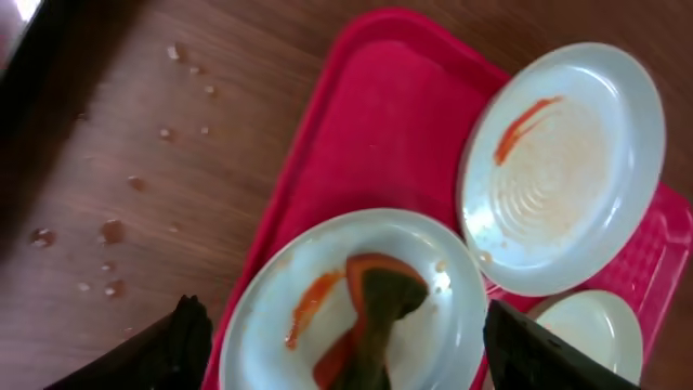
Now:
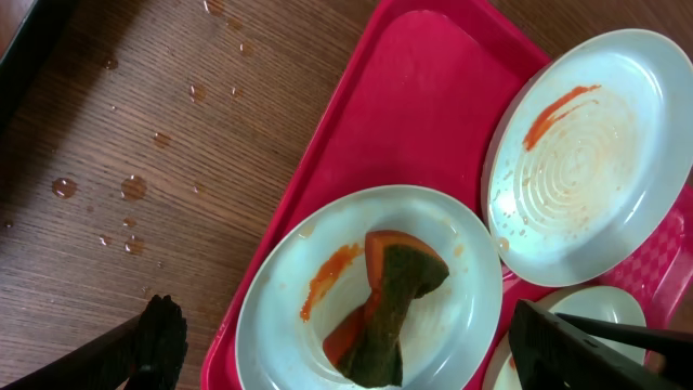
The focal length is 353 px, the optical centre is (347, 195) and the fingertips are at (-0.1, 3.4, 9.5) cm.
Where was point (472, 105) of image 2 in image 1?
[440, 126]
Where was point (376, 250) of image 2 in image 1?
[356, 275]
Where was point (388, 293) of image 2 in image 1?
[369, 316]
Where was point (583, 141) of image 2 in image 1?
[552, 151]
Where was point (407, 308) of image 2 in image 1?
[389, 330]
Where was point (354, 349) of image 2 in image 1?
[342, 376]
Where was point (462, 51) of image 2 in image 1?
[425, 76]
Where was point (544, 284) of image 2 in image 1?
[530, 294]
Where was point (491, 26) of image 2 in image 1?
[449, 50]
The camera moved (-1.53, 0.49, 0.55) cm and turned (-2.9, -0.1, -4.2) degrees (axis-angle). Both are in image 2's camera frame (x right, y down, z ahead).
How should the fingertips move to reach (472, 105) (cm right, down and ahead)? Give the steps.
Same point in image 1: (440, 126)
Lens distortion: small
Corrected for the turn = (440, 126) rotated by (2.9, 0.1, 4.2) degrees = (447, 114)
Shift in x = 447 − 472 = -25 px
Pixels from centre = 447 − 347 = 100 px
Depth = (focal length × move right − pixels from centre × move ahead) ÷ shift = (353 × (-1.53) − 100 × 0.55) ÷ (-25) = (-540.09 − 55) ÷ (-25) = -595.09 ÷ (-25) = 23.8 cm
Right of the camera = (x − centre x) × depth ÷ focal length = (472 − 347) × 23.8 ÷ 353 = 8.4 cm
Down from the camera = (y − centre y) × depth ÷ focal length = (105 − 195) × 23.8 ÷ 353 = -6.1 cm
Offset = (right, down, depth) − fingertips = (8.4, -6.1, 23.8) − (-0.1, 3.4, 9.5) = (8.5, -9.5, 14.3) cm
Would the fingertips close on that exact spot? no
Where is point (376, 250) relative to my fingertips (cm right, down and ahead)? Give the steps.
Same point in image 1: (356, 275)
Lens distortion: small
Corrected for the turn = (356, 275) rotated by (2.9, 0.1, 4.2) degrees = (351, 257)
Shift in x = 351 − 376 = -25 px
Pixels from centre = 351 − 347 = 4 px
Depth = (focal length × move right − pixels from centre × move ahead) ÷ shift = (353 × (-1.53) − 4 × 0.55) ÷ (-25) = (-540.09 − 2.2) ÷ (-25) = -542.29 ÷ (-25) = 21.7 cm
Right of the camera = (x − centre x) × depth ÷ focal length = (376 − 347) × 21.7 ÷ 353 = 1.8 cm
Down from the camera = (y − centre y) × depth ÷ focal length = (250 − 195) × 21.7 ÷ 353 = 3.4 cm
Offset = (right, down, depth) − fingertips = (1.8, 3.4, 21.7) − (-0.1, 3.4, 9.5) = (1.9, 0.0, 12.2) cm
Would the fingertips close on that exact spot? no
